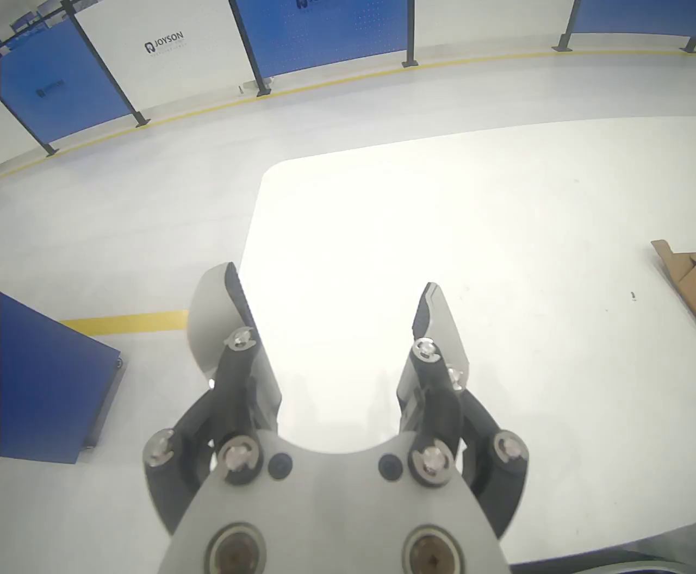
please estimate depth for the spot at (87, 203)
(Unit: inches)
The camera is 75.3in from the spot at (87, 203).
Find the depth of the spot at (368, 207). (Unit: inches)
The depth is 16.4in.
Which one's further back, the spot at (372, 312) or the spot at (240, 359)?
The farther one is the spot at (372, 312).
Less than 100in from the camera: is that where the spot at (266, 152) is? (yes/no)
yes
Find how much deeper the spot at (88, 79) is than the spot at (341, 224) in this image. (Unit: inches)
64.1in.
Estimate, in the real 3D scene, the distance from the spot at (88, 79) to the spot at (266, 152). (Unit: inches)
The distance is about 79.1in.
Estimate how far the spot at (368, 207) lies from the spot at (240, 359) in the physical scene. (Unit: inches)
That's roughly 14.7in.
